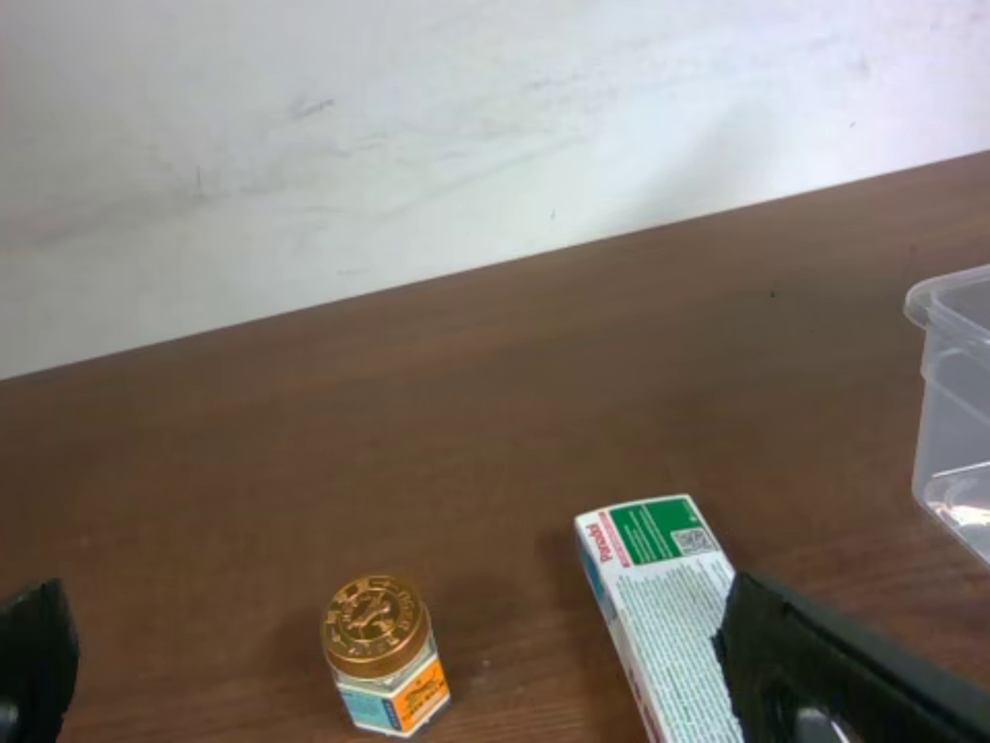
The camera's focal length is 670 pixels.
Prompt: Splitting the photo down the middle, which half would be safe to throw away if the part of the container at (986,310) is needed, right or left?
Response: left

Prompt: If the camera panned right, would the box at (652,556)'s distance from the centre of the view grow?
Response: no

